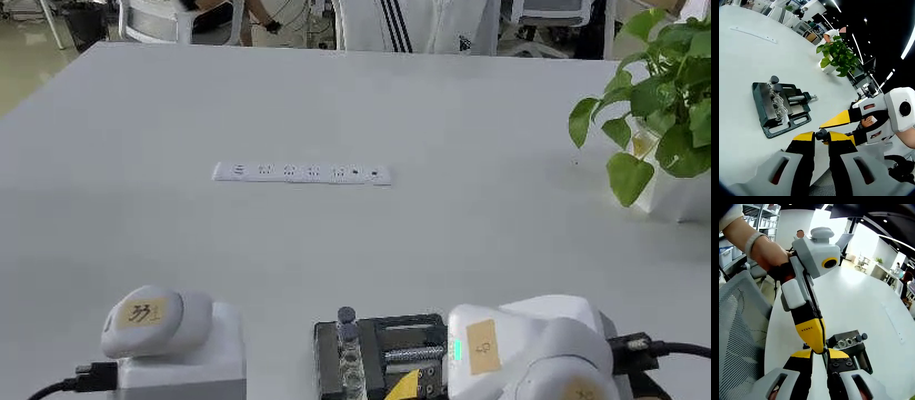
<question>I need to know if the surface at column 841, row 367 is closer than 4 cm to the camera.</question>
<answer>No.</answer>
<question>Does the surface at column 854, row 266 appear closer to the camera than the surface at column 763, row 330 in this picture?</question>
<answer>No.</answer>
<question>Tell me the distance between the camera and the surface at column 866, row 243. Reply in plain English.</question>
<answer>337.5 cm from the camera.</answer>
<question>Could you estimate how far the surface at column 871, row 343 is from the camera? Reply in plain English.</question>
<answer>About 23.9 cm from the camera.</answer>
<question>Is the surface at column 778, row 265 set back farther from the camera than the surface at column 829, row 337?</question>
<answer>No.</answer>
